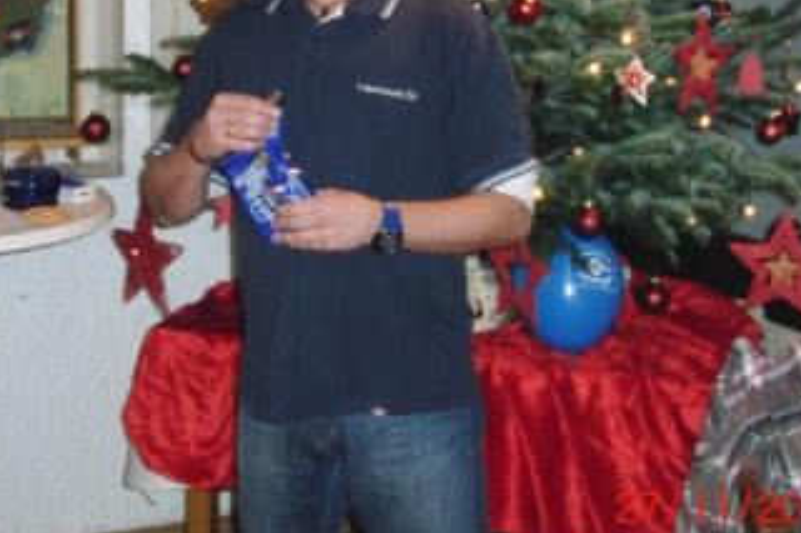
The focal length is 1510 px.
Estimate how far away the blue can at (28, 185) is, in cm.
269.2
